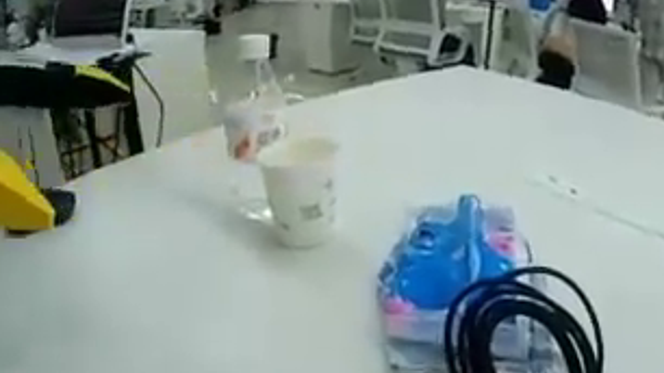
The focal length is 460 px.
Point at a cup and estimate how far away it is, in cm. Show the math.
Position in the image: (283, 163)
Edge pixels: (297, 137), (297, 246)
Span in pixels = 246 - 137 = 109 px
True span: about 9.9 cm
Distance = focal length * true span / span in pixels = 460 * 9.9 / 109 = 41.8 cm
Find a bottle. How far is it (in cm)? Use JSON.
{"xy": [254, 120], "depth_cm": 39.7}
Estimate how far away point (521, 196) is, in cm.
51.9
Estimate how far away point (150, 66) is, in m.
1.821
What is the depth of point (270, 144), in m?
0.412
